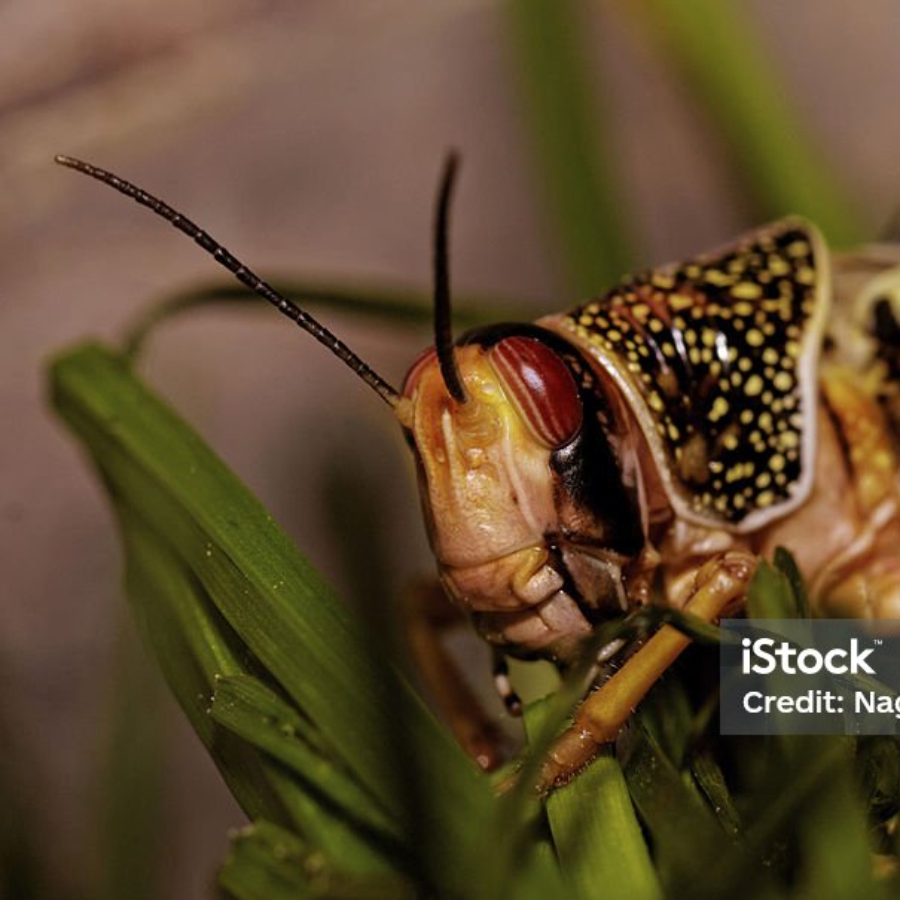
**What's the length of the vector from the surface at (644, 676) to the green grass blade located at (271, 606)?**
0.9 cm

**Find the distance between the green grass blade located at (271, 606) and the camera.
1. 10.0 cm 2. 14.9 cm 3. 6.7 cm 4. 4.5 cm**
4.

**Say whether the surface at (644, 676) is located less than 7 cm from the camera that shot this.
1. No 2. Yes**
2.

